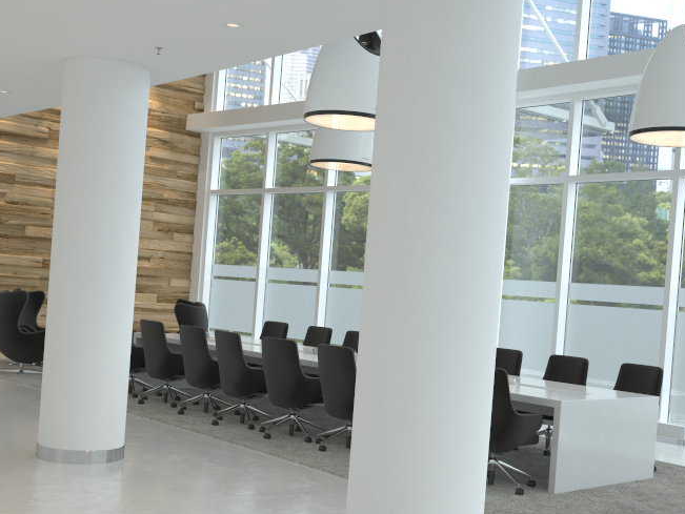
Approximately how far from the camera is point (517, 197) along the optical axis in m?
13.0

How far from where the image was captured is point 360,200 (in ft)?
50.4

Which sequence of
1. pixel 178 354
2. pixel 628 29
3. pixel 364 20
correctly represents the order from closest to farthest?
1. pixel 364 20
2. pixel 178 354
3. pixel 628 29

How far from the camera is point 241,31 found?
6.16m

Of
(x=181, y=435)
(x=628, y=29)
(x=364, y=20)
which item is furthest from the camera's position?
(x=628, y=29)

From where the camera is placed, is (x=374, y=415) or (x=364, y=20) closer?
(x=374, y=415)

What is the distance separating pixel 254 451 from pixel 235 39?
11.9 ft

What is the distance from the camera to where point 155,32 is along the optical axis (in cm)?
637

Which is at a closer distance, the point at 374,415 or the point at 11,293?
the point at 374,415

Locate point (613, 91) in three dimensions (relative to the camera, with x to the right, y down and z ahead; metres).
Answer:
(3.43, -2.08, 11.80)

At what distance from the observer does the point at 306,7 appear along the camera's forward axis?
554cm

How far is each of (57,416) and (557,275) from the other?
720 cm

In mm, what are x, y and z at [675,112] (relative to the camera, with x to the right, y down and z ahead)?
(2918, -1263, 8177)

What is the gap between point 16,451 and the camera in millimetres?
7426

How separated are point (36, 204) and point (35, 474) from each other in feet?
33.4

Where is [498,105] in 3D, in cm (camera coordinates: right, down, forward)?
(71, -68, 424)

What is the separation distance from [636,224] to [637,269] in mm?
567

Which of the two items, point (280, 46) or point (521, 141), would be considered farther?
point (521, 141)

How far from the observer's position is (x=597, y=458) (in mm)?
7500

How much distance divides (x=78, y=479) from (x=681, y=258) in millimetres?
7589

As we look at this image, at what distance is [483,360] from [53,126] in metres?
13.5

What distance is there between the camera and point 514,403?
829 centimetres

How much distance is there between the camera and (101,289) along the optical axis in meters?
7.17
